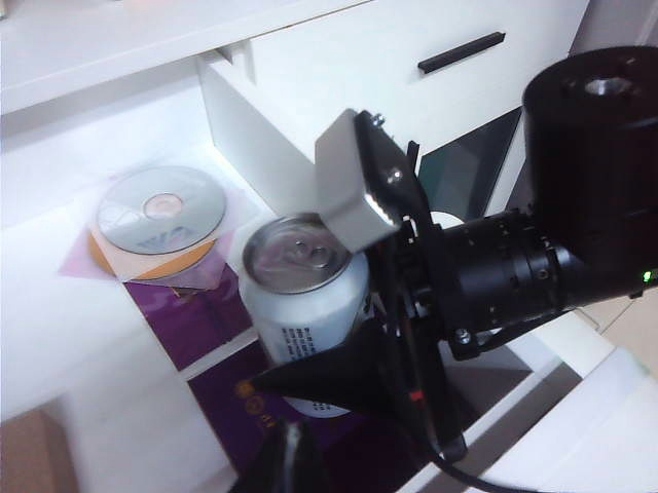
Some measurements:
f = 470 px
pixel (243, 226) camera depth (inches): 17.8
pixel (109, 269) camera depth (inches): 16.2
pixel (544, 207) camera depth (inches): 7.7
pixel (527, 423) camera depth (inches): 9.1
